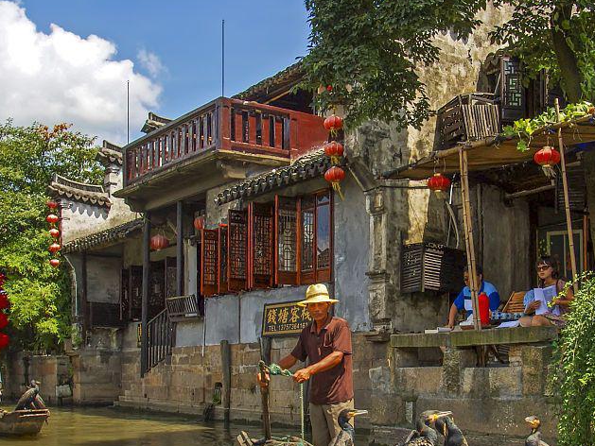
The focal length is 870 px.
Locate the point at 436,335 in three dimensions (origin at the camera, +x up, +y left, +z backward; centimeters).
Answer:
(-136, -168, -1041)

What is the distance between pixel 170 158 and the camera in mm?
18132

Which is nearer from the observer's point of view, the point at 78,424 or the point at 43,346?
the point at 78,424

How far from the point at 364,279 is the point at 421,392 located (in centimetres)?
300

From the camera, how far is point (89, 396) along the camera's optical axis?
21.8 meters

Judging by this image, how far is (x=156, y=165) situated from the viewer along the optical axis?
18631 mm

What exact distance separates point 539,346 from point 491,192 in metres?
4.51

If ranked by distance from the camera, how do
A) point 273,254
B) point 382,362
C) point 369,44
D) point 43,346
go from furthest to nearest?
point 43,346
point 273,254
point 382,362
point 369,44

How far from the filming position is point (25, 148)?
25.0m

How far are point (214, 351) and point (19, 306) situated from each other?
7.29m

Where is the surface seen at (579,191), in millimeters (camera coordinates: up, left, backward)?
(443, -3932, -12038)

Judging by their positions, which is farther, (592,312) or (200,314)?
(200,314)

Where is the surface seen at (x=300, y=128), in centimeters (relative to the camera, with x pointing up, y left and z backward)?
(185, -7, -1738)

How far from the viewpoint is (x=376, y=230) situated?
1284cm

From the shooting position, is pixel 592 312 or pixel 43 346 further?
pixel 43 346

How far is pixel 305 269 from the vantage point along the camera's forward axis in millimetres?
14889

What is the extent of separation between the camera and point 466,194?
10.1 m

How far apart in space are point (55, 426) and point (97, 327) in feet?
21.2

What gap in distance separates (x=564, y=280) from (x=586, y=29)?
3876mm

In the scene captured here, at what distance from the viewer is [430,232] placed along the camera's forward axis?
13.2 meters

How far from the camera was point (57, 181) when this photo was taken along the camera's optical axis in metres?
23.4

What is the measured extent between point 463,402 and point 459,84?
5.79 metres

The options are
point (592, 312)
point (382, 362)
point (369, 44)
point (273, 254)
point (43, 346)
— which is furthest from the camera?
point (43, 346)
